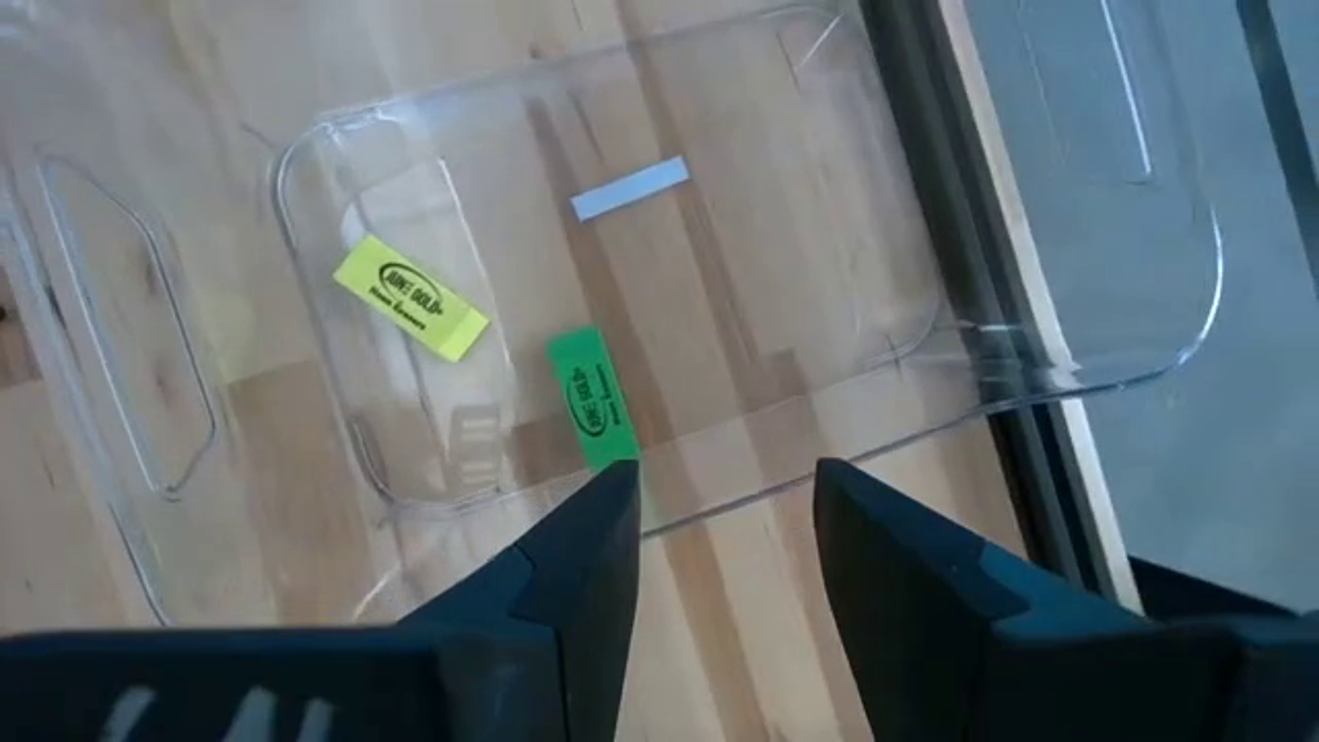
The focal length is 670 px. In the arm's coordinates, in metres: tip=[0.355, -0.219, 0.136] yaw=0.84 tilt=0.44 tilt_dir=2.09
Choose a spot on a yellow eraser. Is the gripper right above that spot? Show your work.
Yellow eraser: at (413, 299)
Spot straight below the gripper: (645, 444)
Gap right in the picture ≈ -0.082 m
Gap up in the picture ≈ 0.050 m
Picture right, in the arm's axes = (cos(yaw), sin(yaw)) = (cos(0.84), sin(0.84)) = (0.667, 0.745)
Picture up, in the arm's axes = (-sin(yaw), cos(yaw)) = (-0.745, 0.667)
Move = gap right × picture right + gap up × picture up = -0.082 × (0.667, 0.745) + 0.050 × (-0.745, 0.667) = (-0.092, -0.028) m
Target = tip + move = (0.355, -0.219) + (-0.092, -0.028) = (0.263, -0.247) m
Distance to move = √((-0.092)² + (-0.028)²) = 0.096 m
Lined up (within 0.02 m)? 0.096 ≥ 0.02, so no
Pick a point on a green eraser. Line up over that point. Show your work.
Green eraser: at (592, 396)
Spot straight below the gripper: (645, 444)
Gap right in the picture ≈ -0.020 m
Gap up in the picture ≈ 0.017 m
Picture right, in the arm's axes = (cos(yaw), sin(yaw)) = (cos(0.84), sin(0.84)) = (0.667, 0.745)
Picture up, in the arm's axes = (-sin(yaw), cos(yaw)) = (-0.745, 0.667)
Move = gap right × picture right + gap up × picture up = -0.020 × (0.667, 0.745) + 0.017 × (-0.745, 0.667) = (-0.026, -0.004) m
Target = tip + move = (0.355, -0.219) + (-0.026, -0.004) = (0.329, -0.223) m
Distance to move = √((-0.026)² + (-0.004)²) = 0.026 m
Lined up before moving (within 0.02 m)? 0.026 ≥ 0.02, so no
